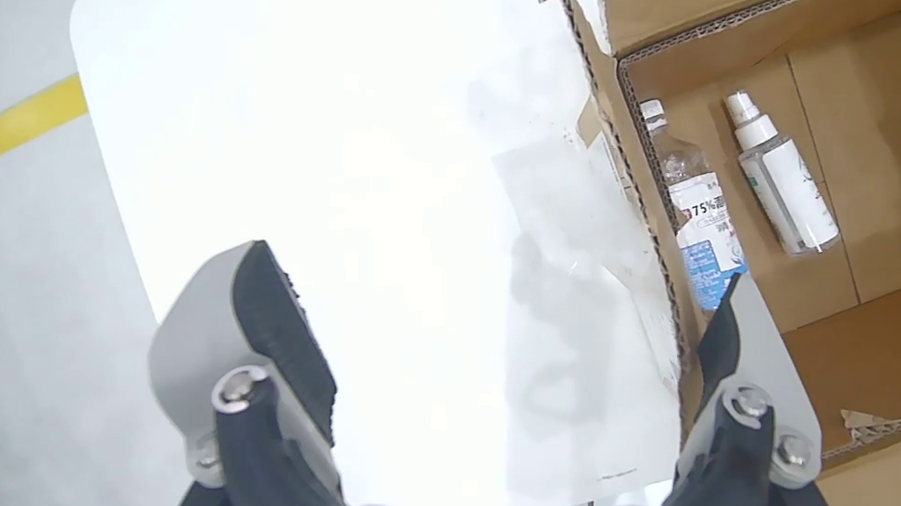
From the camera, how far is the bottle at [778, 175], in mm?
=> 329 millimeters
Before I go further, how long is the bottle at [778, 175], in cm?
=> 13.9 centimeters
